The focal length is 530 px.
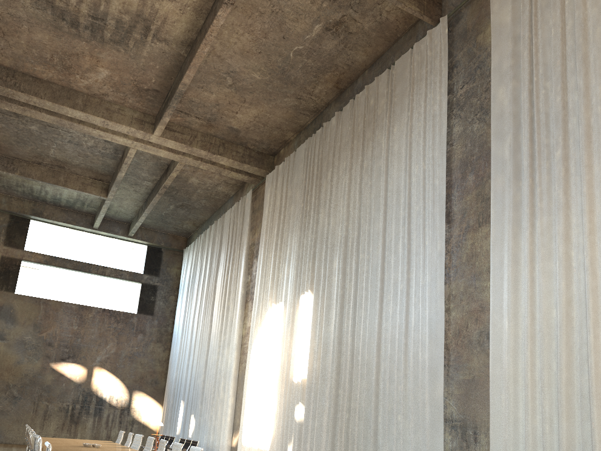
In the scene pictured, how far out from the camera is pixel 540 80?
7.58 metres

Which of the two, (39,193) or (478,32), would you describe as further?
(39,193)

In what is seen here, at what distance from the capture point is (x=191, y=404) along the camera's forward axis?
1775 cm

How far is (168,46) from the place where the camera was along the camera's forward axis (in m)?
12.5

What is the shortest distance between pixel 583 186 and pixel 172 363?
1799 centimetres

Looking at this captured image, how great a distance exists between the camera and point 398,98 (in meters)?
10.8

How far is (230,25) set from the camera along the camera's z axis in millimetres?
11710

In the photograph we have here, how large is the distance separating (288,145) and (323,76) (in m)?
3.22

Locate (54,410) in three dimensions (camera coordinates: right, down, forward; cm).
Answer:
(-953, 713, 1991)

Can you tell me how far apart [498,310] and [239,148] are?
10.7m

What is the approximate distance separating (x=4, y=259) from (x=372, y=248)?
16.7 meters

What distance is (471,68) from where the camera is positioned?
365 inches

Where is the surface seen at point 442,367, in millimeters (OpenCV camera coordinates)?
(2123, 2099, 7733)

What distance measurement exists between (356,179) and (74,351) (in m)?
15.2

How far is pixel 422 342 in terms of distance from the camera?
27.0 feet

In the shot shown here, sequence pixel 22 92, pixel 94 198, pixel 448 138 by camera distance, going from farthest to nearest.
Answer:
pixel 94 198
pixel 22 92
pixel 448 138

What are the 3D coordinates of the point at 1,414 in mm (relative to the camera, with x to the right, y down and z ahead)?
(-11119, 6991, 19070)

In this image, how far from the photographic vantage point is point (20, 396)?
1955 centimetres

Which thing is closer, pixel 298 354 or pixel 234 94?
pixel 298 354

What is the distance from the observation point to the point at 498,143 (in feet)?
26.1

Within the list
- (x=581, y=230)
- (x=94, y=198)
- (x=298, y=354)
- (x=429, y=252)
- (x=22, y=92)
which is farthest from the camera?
(x=94, y=198)

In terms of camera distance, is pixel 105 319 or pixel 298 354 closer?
pixel 298 354

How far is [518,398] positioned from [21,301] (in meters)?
19.7
